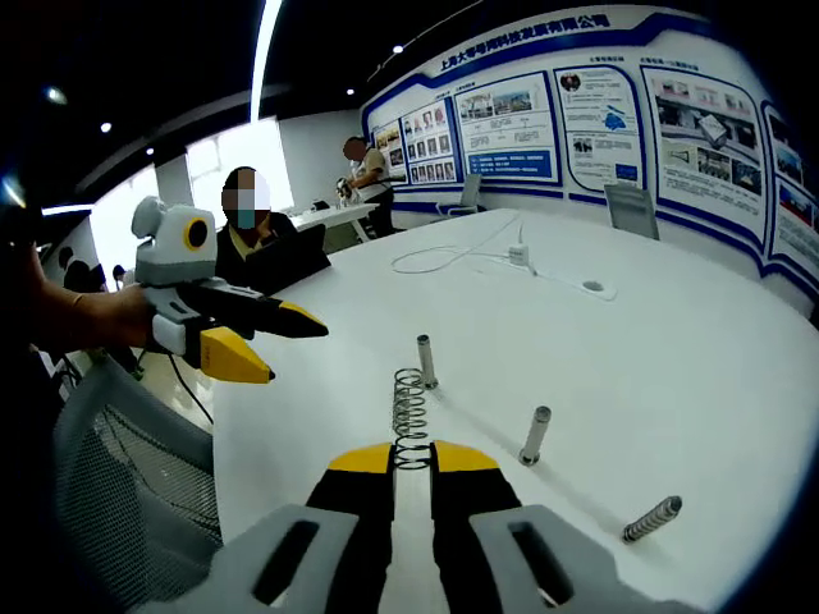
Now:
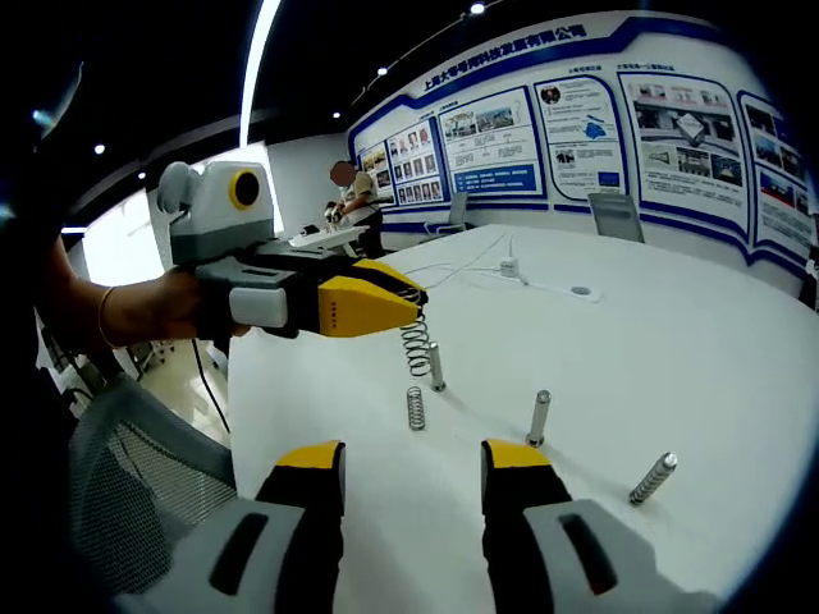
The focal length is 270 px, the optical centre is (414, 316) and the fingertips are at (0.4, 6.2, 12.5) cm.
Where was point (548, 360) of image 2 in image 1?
[552, 362]
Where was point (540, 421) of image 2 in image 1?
[537, 439]
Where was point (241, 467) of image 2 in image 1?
[220, 457]
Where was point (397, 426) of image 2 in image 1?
[380, 424]
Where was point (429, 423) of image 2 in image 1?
[415, 422]
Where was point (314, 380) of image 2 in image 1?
[303, 367]
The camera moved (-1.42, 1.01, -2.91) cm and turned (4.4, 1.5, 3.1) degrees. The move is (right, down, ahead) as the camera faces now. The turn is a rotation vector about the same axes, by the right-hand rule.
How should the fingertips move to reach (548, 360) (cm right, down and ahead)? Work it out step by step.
Match in image 1: (552, 362)
Lens distortion: small
With the camera's turn undone = (552, 362) rotated by (-4.4, -1.5, -3.1) degrees = (548, 375)
Disparity in y = 375 - 360 = 15 px
Pixels from centre = 375 - 316 = 59 px
Depth = (focal length × move down - pixels from centre × move ahead) / disparity = (270 × 1.01 - 59 × (-2.91)) / 15 = (272.7 - (-171.69)) / 15 = 444.39 / 15 = 29.6 cm
Right of the camera ≈ 16.2 cm
Down from the camera ≈ 5.3 cm
From the fingertips = (right, down, depth) - fingertips = (16.2, 5.3, 29.6) - (0.4, 6.2, 12.5) = (15.8, -0.9, 17.1) cm
Between the fingers? no
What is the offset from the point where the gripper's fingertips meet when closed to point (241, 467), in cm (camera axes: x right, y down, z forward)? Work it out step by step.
Match in image 1: (220, 457)
Lens distortion: too large to triangulate
Depth ≈ 21.3 cm
Right of the camera ≈ -18.7 cm
Down from the camera ≈ 16.3 cm
From the fingertips = (right, down, depth) - fingertips = (-18.7, 16.3, 21.3) - (0.4, 6.2, 12.5) = (-19.1, 10.1, 8.8) cm
Between the fingers? no
